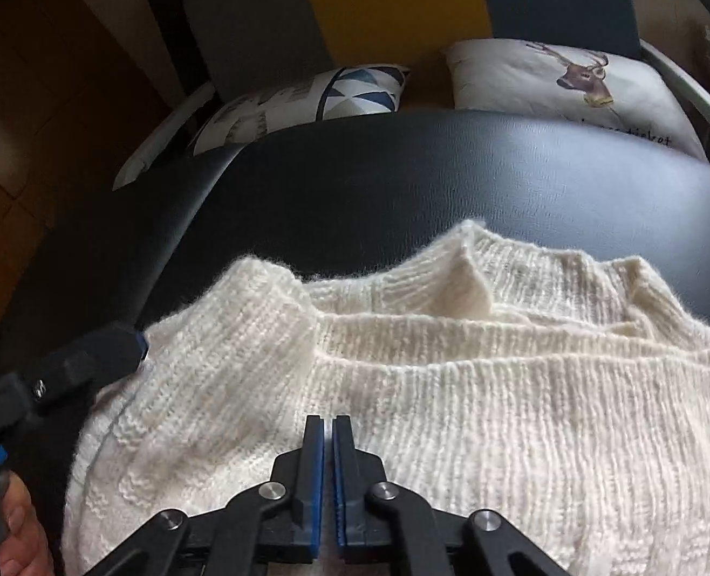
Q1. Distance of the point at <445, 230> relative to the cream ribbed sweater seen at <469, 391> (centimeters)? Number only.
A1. 10.5

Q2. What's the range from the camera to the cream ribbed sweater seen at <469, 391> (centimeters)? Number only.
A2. 11.0

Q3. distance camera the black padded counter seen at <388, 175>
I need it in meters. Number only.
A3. 0.232

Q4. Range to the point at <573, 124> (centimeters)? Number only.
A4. 21.7

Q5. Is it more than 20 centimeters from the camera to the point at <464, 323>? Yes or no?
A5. no

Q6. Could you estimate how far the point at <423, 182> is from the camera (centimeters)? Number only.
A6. 21.7

